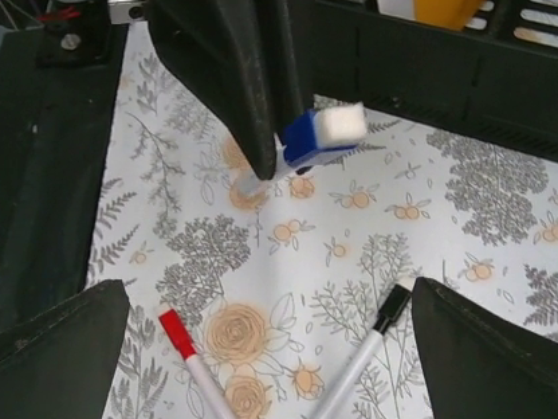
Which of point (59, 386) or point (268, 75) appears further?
point (268, 75)

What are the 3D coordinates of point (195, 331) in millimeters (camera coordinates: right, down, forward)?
(-55, 79, 341)

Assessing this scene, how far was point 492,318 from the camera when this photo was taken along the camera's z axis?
0.362 ft

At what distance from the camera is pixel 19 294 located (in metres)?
0.367

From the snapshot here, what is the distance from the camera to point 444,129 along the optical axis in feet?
1.311

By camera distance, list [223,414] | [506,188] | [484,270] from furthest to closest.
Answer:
[506,188] → [484,270] → [223,414]

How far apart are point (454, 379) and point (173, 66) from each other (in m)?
0.151

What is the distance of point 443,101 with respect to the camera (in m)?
0.377

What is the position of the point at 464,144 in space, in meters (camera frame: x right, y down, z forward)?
(0.137, -0.048, 0.392)

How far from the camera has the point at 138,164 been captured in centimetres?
41.4

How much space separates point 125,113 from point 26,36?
159 mm

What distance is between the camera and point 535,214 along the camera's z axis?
357 mm

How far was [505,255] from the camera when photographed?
1.130 feet

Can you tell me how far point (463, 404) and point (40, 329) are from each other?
8.7 cm

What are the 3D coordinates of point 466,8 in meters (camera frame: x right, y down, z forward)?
(0.150, -0.161, 0.427)

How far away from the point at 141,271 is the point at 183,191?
0.069 m

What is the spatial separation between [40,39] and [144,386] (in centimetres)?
35.1

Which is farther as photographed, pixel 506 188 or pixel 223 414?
pixel 506 188

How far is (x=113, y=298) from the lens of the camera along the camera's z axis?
135mm

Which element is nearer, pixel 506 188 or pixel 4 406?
pixel 4 406

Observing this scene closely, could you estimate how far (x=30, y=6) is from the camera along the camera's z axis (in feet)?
1.750

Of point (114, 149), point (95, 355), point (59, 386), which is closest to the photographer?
point (59, 386)

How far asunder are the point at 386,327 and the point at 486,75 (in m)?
0.172
